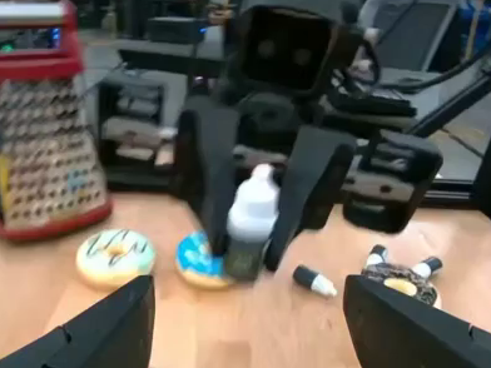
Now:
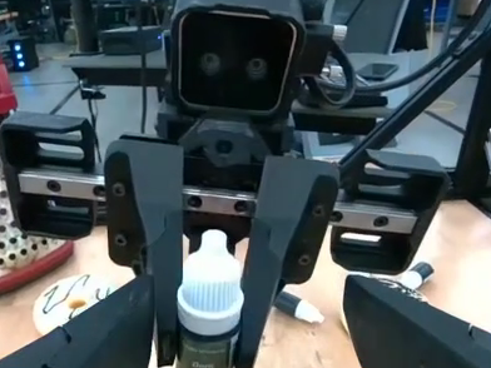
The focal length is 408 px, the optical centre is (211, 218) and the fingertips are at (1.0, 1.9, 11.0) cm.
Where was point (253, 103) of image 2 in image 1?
[296, 83]
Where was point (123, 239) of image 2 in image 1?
[182, 178]
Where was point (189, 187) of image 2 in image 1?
[238, 144]
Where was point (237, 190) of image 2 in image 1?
[274, 151]
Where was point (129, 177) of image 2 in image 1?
[196, 129]
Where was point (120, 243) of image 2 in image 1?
[180, 181]
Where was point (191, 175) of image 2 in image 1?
[240, 135]
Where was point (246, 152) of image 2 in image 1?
[285, 120]
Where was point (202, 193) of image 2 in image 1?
[247, 150]
